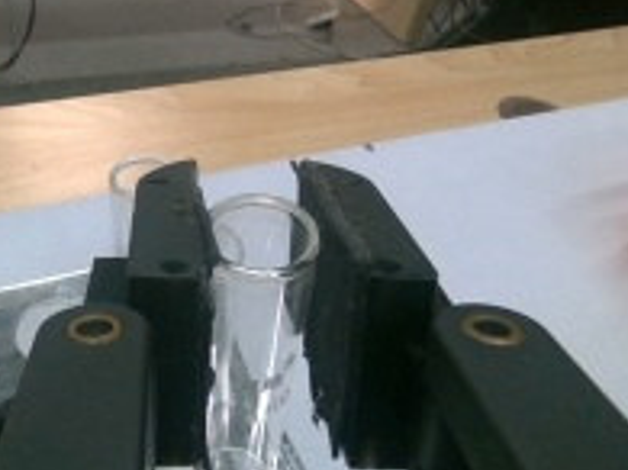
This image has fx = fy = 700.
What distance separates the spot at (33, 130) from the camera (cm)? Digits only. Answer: 34.3
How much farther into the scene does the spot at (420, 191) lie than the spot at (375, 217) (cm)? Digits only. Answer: 25.4
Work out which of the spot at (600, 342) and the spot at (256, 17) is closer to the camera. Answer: spot at (600, 342)
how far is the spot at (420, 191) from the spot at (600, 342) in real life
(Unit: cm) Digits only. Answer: 9.9
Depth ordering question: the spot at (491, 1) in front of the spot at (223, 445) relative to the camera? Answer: Nope
